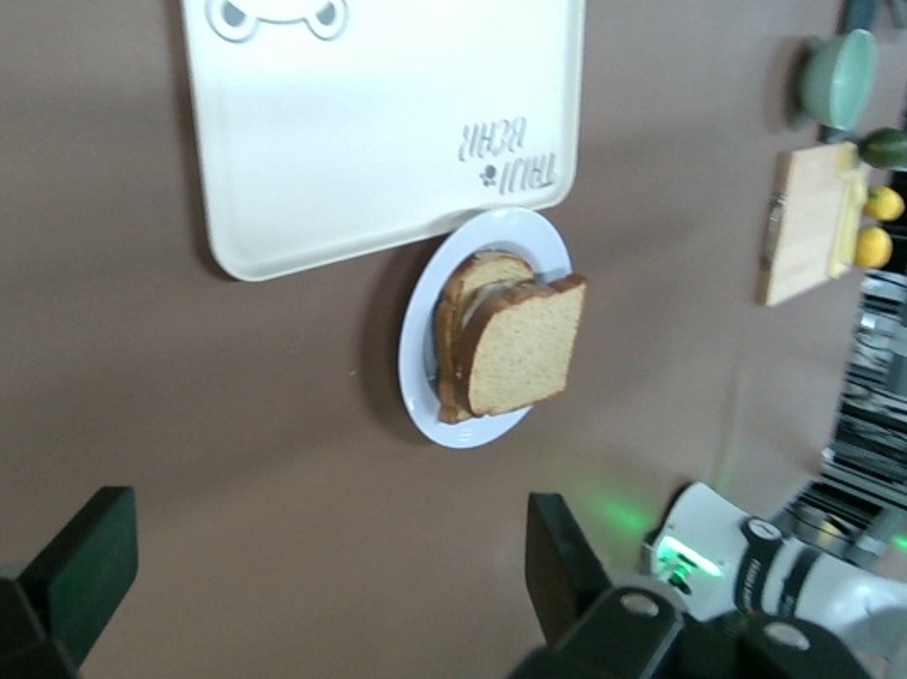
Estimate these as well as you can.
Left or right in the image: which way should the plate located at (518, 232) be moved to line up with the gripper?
left
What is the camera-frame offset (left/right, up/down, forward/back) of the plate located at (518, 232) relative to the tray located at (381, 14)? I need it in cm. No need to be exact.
12 to the right, 15 down, 10 forward
